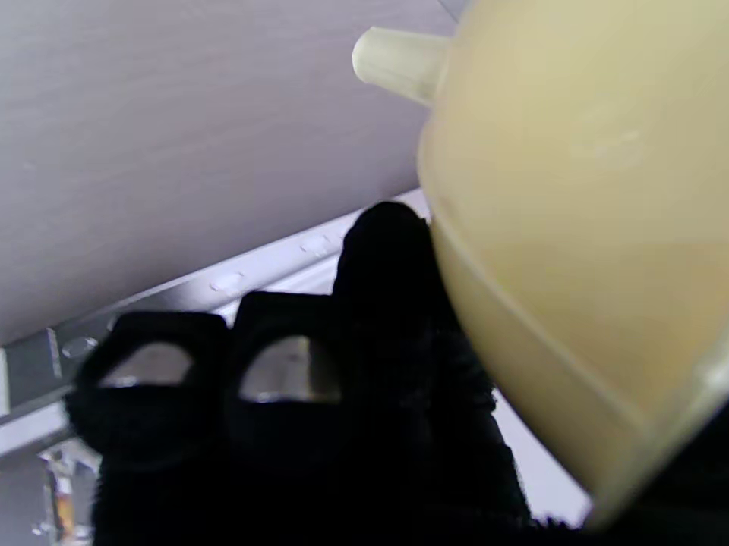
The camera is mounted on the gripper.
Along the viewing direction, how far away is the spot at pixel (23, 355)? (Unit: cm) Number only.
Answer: 36
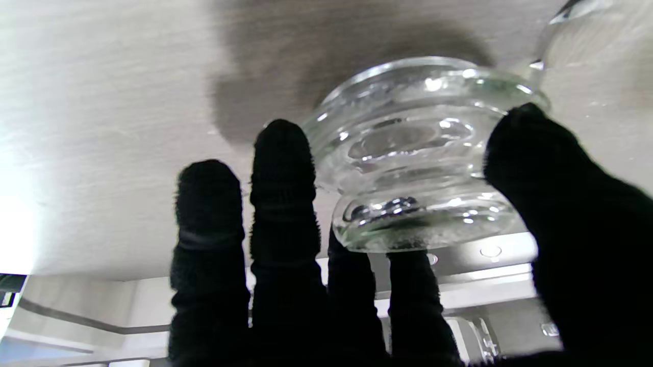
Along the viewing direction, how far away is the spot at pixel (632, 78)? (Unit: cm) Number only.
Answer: 10
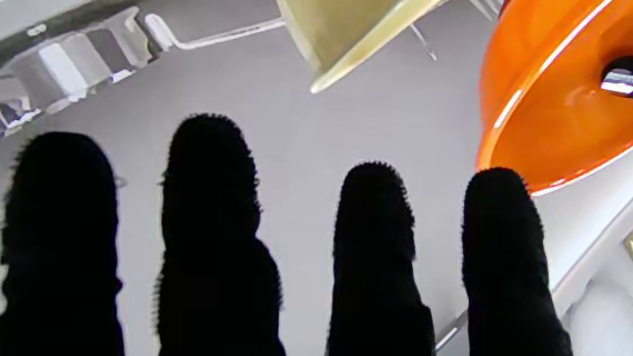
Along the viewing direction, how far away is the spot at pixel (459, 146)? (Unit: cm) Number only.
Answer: 50
